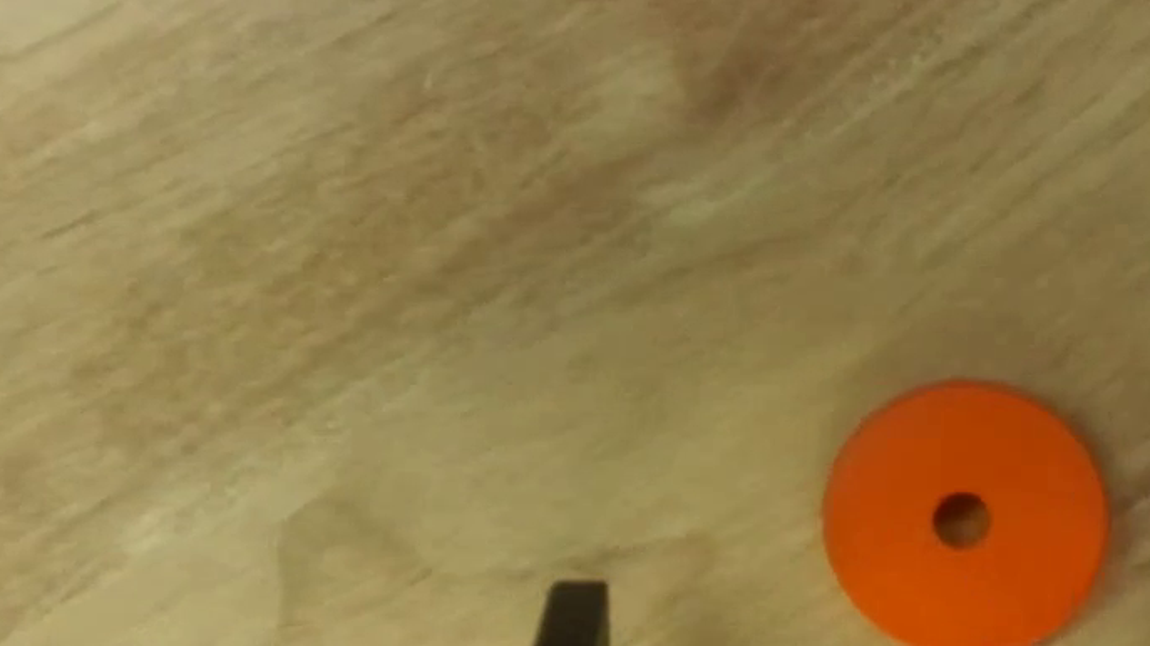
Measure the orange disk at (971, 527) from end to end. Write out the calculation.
Actual size ≈ 3.7 cm
Opposite edges: (865, 421), (1067, 622)
Apparent size = √((1067 − 865)² + (622 − 421)²) = 285 px
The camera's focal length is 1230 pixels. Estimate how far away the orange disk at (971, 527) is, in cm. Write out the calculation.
Distance = focal length × actual size ÷ apparent size = 1230 × 3.7 ÷ 285 = 16.0 cm
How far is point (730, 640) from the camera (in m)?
0.176
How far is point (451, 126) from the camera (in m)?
0.176
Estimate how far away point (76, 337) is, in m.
0.186
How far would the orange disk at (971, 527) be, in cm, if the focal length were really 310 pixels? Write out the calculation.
Distance = focal length × actual size ÷ apparent size = 310 × 3.7 ÷ 285 = 4.0 cm
